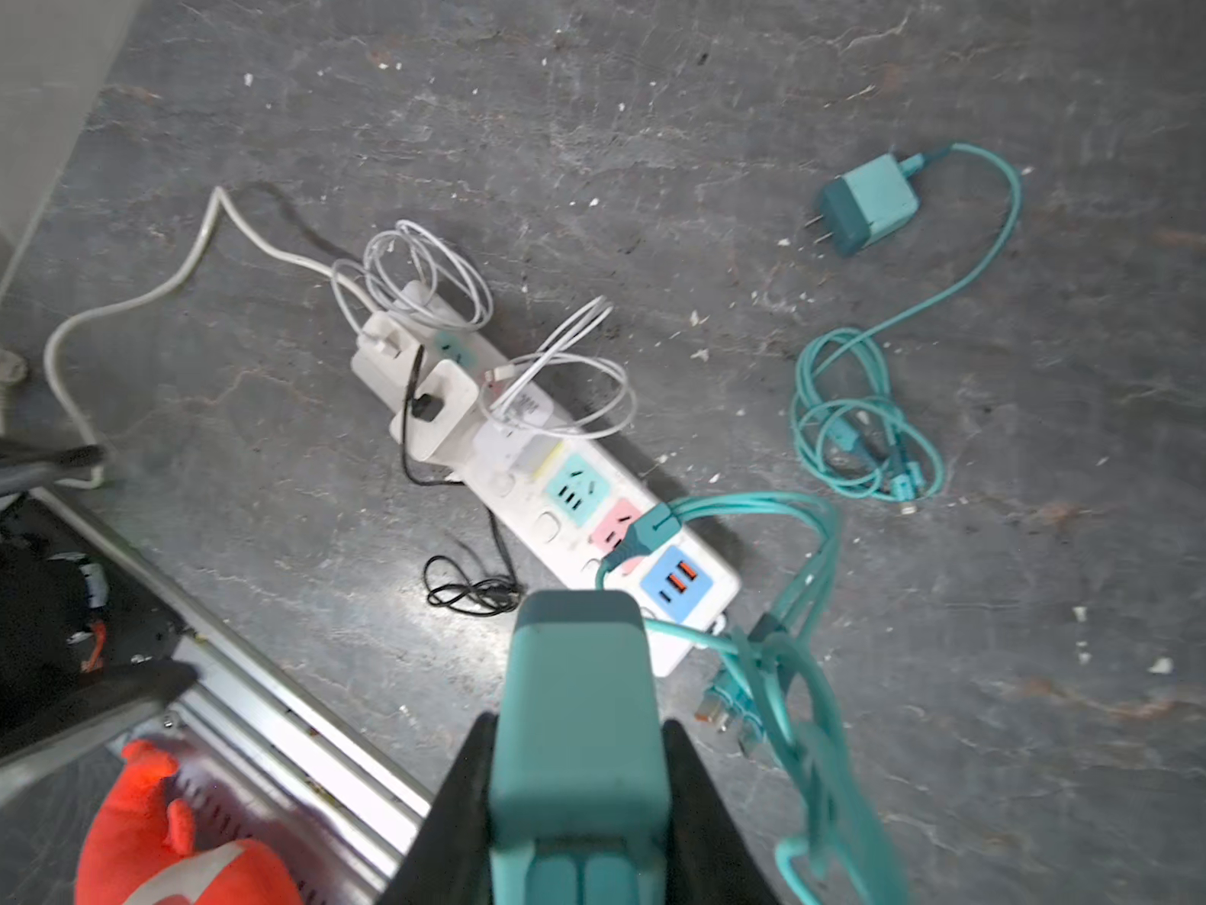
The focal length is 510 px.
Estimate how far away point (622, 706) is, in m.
0.081
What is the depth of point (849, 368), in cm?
33.9
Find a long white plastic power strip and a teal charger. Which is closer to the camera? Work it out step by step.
Long white plastic power strip: pixel (567, 499), depth ≈ 33.7 cm
Teal charger: pixel (577, 779), depth ≈ 7.2 cm
Compare the depths: 7.2 < 33.7
Closer to the camera: teal charger
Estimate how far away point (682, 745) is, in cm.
8.4
